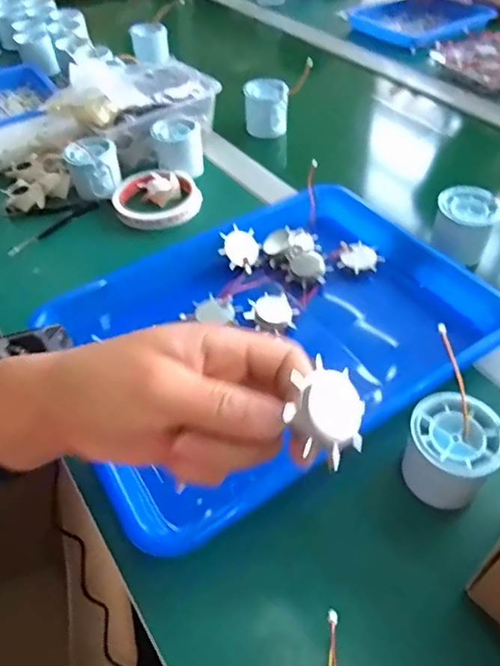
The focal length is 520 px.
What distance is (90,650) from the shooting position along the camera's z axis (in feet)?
1.872

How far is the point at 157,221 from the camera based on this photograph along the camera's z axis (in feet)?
1.770

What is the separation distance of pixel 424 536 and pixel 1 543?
0.864 metres

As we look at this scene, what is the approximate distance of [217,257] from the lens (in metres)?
0.482

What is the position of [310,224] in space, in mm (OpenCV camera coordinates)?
(60, -108, 524)

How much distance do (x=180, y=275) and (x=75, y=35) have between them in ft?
1.738

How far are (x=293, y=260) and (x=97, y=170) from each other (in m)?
0.241

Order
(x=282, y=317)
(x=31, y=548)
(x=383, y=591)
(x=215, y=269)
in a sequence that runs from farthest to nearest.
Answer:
(x=31, y=548) > (x=215, y=269) > (x=282, y=317) > (x=383, y=591)

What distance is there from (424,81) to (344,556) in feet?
2.440

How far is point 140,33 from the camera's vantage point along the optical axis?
2.640 ft

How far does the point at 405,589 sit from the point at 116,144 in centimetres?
52.4

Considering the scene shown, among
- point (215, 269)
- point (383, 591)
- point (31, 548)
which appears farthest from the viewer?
point (31, 548)

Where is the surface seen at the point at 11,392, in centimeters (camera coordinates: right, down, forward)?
(-11.7, 2.9, 25.8)

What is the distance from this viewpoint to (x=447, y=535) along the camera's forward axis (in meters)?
0.337

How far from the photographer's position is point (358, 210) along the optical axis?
0.518 metres

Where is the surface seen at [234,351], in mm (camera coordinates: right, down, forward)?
(-7, 9, 246)

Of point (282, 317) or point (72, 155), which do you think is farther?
point (72, 155)

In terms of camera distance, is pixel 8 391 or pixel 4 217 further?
pixel 4 217

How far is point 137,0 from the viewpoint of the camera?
113.1cm

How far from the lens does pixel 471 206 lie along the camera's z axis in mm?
484

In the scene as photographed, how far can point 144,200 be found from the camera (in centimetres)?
57.9

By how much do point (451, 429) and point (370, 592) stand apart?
4.53 inches

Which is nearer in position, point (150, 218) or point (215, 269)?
point (215, 269)
